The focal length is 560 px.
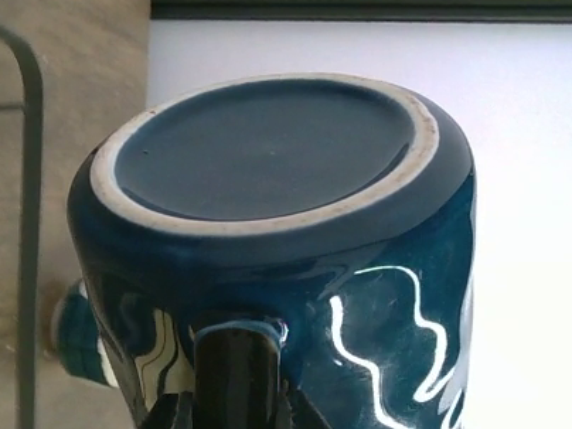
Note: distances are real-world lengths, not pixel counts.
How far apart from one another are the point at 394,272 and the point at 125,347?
0.051 m

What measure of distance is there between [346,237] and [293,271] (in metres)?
0.010

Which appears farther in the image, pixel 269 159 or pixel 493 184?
pixel 493 184

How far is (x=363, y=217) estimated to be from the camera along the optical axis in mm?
91

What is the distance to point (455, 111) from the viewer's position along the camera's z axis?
81.2cm

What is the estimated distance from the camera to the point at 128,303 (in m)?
0.095

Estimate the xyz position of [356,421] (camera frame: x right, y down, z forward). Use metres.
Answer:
(0.013, 0.038, 0.103)

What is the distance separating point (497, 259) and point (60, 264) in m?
0.594

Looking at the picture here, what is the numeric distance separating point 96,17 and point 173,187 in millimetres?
550

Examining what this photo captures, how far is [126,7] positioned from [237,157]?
64.0 cm

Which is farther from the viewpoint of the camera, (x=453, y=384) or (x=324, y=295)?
(x=453, y=384)

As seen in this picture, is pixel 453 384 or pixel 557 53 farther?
pixel 557 53

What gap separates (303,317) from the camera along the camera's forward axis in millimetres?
88

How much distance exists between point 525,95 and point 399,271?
797mm

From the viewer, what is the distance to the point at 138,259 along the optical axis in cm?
9.1

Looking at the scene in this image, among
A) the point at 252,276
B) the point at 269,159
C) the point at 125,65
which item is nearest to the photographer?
the point at 252,276

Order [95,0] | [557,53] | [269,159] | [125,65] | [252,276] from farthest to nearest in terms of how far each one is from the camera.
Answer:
[557,53] > [125,65] > [95,0] > [269,159] > [252,276]

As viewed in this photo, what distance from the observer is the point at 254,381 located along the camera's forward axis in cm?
8.1

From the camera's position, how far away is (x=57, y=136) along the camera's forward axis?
1.648ft

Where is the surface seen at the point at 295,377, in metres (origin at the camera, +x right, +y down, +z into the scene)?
(0.001, 0.027, 0.092)

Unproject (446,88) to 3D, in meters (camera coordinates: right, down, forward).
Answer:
(0.225, -0.178, 0.811)

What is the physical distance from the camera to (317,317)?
0.089 meters

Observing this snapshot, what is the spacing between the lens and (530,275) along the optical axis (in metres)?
0.811
